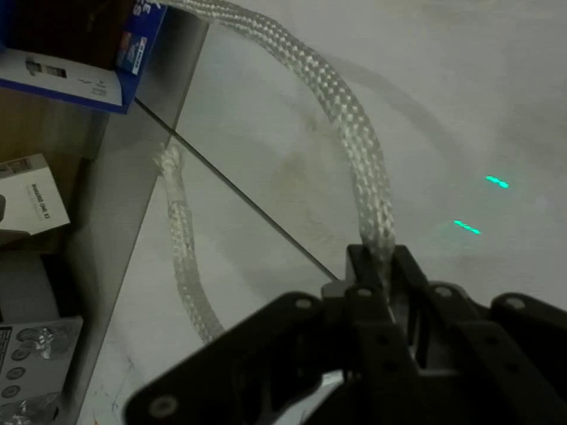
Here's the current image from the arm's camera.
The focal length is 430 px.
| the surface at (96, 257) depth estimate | 70.9 cm |
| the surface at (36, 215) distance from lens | 71.1 cm |
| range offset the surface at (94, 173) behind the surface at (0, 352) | 11.3 cm |
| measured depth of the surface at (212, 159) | 49.7 cm |
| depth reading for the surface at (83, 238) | 75.4 cm |
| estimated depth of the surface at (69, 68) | 50.7 cm |
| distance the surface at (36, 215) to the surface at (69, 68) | 30.5 cm |
